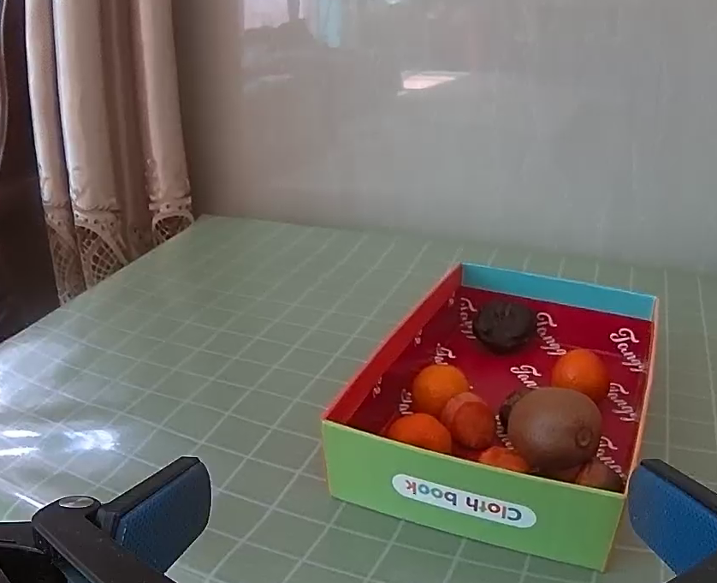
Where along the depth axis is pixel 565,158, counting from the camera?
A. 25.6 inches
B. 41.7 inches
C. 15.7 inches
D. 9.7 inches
A
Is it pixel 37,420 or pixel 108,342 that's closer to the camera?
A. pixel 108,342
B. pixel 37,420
B
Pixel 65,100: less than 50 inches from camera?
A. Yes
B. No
A
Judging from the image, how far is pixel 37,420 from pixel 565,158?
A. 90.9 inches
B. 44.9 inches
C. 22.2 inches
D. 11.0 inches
C
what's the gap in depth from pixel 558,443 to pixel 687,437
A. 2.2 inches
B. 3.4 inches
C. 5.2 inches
A
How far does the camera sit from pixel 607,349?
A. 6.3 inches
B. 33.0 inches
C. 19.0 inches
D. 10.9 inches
C
